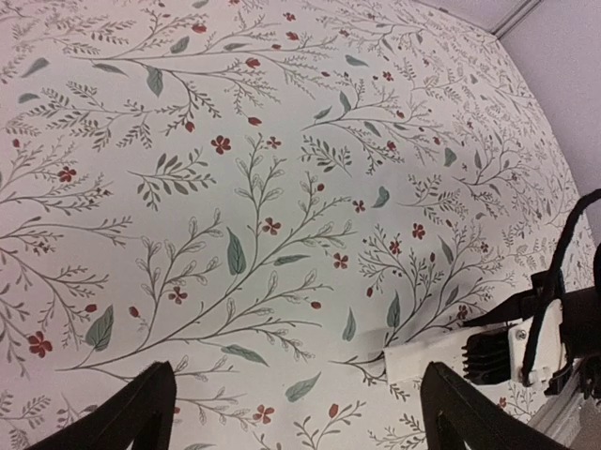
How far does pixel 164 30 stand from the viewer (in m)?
0.271

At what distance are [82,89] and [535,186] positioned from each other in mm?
613

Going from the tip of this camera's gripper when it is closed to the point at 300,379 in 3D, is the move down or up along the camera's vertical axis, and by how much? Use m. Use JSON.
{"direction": "down", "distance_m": 0.063}

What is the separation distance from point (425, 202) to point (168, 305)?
0.840 ft

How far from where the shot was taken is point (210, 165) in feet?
0.797

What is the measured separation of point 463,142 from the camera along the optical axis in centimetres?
37.3

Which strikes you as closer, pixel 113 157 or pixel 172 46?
pixel 113 157

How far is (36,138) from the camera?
196mm

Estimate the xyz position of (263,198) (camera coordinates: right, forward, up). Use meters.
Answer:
(-0.027, 0.249, 0.017)

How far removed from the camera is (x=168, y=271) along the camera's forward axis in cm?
20.7

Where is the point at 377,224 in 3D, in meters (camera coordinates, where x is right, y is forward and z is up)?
(0.070, 0.280, -0.004)

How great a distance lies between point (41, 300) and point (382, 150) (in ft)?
1.064

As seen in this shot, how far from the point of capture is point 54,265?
17.8 centimetres

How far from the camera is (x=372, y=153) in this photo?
1.001 feet

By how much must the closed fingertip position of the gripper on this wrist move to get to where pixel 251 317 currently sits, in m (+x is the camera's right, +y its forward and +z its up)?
(-0.033, 0.124, -0.016)

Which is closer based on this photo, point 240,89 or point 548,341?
point 548,341

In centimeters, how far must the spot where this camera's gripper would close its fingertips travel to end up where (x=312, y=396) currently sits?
14.2

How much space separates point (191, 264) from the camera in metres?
0.214

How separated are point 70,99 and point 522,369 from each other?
0.394 m

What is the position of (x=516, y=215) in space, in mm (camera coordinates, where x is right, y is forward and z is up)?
(300, 371, 7)

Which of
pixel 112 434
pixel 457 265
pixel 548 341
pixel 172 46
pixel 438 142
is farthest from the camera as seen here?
pixel 438 142

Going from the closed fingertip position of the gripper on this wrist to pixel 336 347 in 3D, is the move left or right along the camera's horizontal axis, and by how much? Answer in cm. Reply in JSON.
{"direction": "right", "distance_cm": 2.9}

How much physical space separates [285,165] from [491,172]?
11.62 inches

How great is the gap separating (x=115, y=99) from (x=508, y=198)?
473 mm

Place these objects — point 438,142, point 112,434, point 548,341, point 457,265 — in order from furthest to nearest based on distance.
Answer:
point 438,142, point 457,265, point 548,341, point 112,434

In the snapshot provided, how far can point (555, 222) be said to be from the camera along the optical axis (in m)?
0.418

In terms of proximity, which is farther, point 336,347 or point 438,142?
point 438,142
